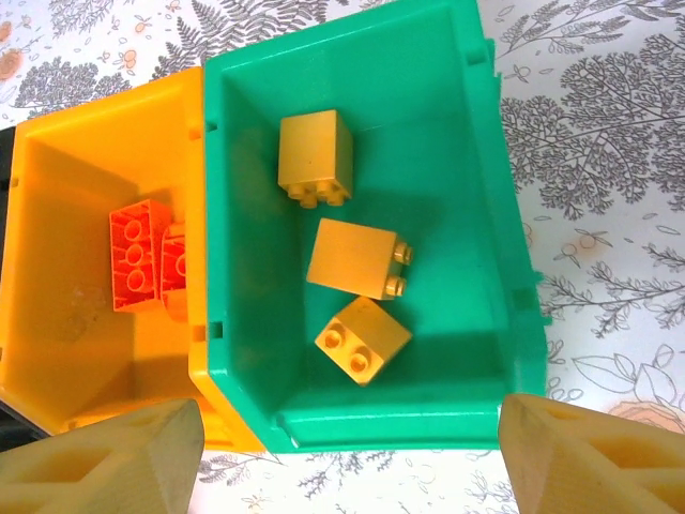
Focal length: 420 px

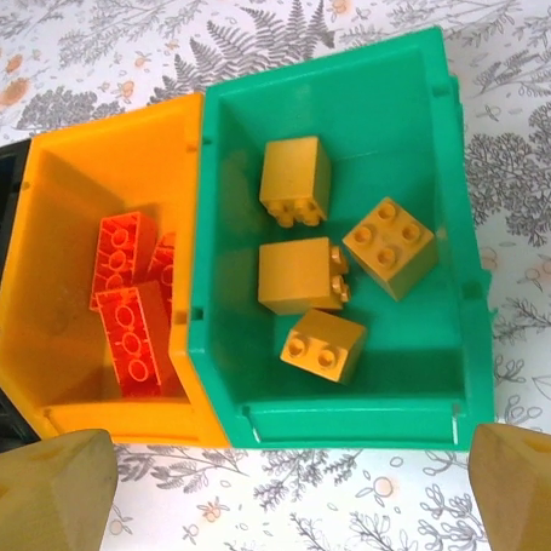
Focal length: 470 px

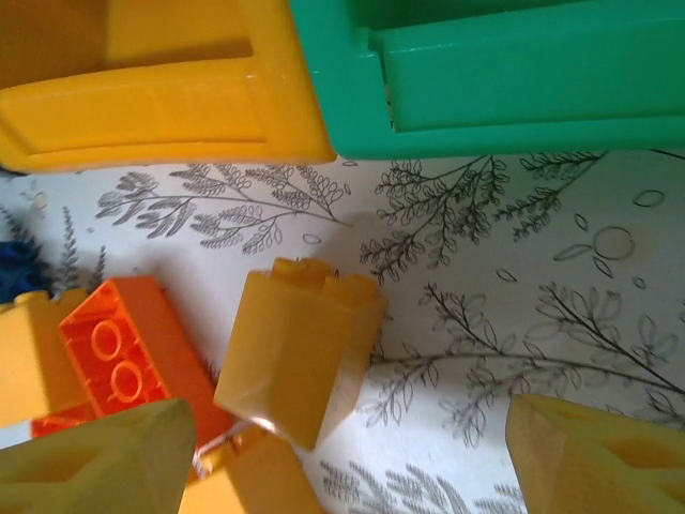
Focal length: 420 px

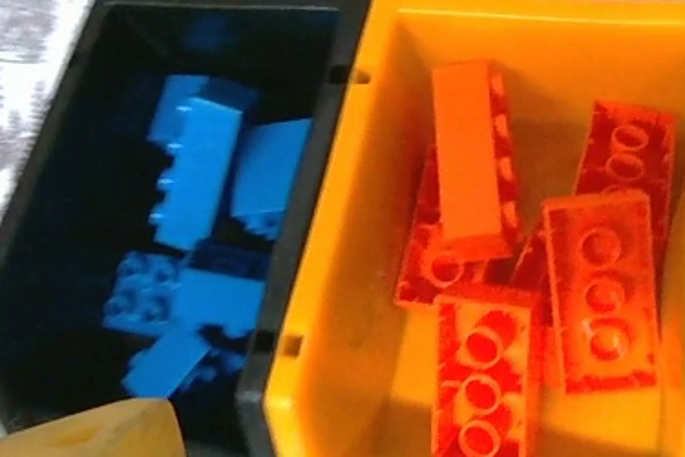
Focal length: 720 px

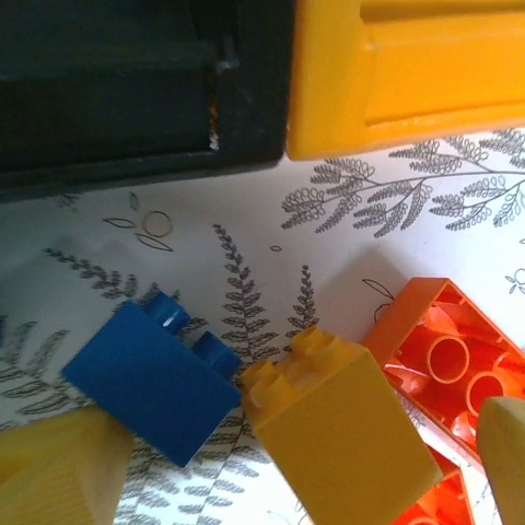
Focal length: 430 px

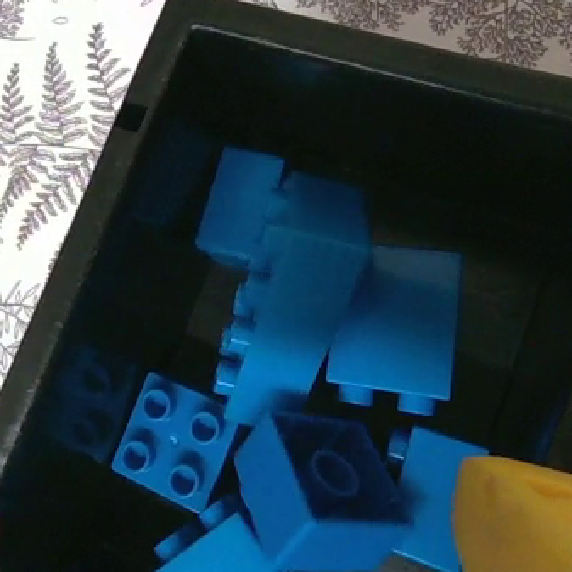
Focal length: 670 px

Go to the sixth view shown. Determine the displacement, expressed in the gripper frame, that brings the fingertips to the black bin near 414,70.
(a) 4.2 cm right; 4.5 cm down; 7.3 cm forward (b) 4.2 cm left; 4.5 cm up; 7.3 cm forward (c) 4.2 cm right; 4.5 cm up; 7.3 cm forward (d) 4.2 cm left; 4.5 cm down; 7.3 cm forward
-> c
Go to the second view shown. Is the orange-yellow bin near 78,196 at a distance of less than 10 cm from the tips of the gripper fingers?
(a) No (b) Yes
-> a
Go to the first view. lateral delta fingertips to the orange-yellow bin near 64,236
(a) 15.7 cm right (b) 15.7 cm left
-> b
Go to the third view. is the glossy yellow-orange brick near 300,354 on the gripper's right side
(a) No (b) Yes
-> a
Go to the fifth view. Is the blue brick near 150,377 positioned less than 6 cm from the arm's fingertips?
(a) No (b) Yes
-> b
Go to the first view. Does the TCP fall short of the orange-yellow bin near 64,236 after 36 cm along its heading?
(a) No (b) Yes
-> a
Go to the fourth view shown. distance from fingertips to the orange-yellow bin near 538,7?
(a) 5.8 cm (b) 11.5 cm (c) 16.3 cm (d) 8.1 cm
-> c
